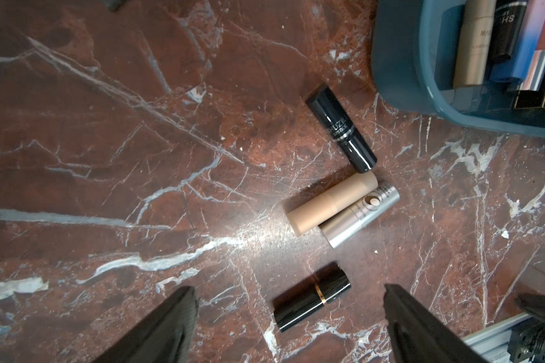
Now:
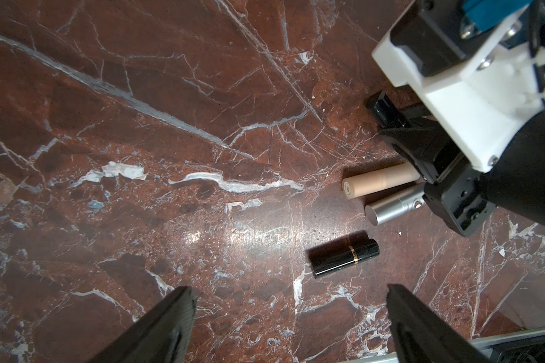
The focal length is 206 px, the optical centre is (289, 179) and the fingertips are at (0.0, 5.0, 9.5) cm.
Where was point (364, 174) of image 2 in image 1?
[305, 204]
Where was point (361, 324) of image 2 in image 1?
[354, 351]
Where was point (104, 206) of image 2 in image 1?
[12, 328]
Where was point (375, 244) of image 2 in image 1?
[344, 277]
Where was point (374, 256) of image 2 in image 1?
[346, 289]
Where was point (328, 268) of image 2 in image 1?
[297, 316]
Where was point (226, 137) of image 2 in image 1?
[129, 215]
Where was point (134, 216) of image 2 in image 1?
[52, 327]
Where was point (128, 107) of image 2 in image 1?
out of view
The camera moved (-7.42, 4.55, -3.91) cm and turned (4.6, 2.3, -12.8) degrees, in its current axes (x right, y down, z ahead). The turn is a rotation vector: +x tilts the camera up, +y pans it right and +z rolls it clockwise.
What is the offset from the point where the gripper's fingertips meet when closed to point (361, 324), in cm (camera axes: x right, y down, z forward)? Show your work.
Same point in image 1: (354, 351)
Lens distortion: small
Corrected for the turn = (354, 351) rotated by (-4.6, -2.3, 12.8) degrees = (306, 390)
Disparity in y = 390 − 324 = 66 px
Pixels from centre = 390 − 179 = 211 px
Depth = (focal length × move down − pixels from centre × move ahead) ÷ disparity = (206 × 4.55 − 211 × (-3.91)) ÷ 66 = (937.3 − (-825.01)) ÷ 66 = 1762.31 ÷ 66 = 26.7 cm
Right of the camera ≈ 9.4 cm
Down from the camera ≈ 17.7 cm
Offset = (right, down, depth) − fingertips = (9.4, 17.7, 26.7) − (0.0, 5.0, 9.5) = (9.4, 12.7, 17.2) cm
Would closing now pinch that exact spot? no
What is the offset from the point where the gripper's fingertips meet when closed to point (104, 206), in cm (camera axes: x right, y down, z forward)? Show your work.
Same point in image 1: (12, 328)
Lens distortion: small
Corrected for the turn = (12, 328) rotated by (-4.6, -2.3, 12.8) degrees = (-61, 289)
Disparity in x = -61 − 104 = -165 px
Pixels from centre = -61 − 289 = -350 px
Depth = (focal length × move right − pixels from centre × move ahead) ÷ disparity = (206 × (-7.42) − (-350) × (-3.91)) ÷ (-165) = (-1528.52 − 1368.5) ÷ (-165) = -2897.02 ÷ (-165) = 17.6 cm
Right of the camera ≈ -15.8 cm
Down from the camera ≈ 2.1 cm
Offset = (right, down, depth) − fingertips = (-15.8, 2.1, 17.6) − (0.0, 5.0, 9.5) = (-15.8, -2.9, 8.1) cm
Would closing now pinch that exact spot? no
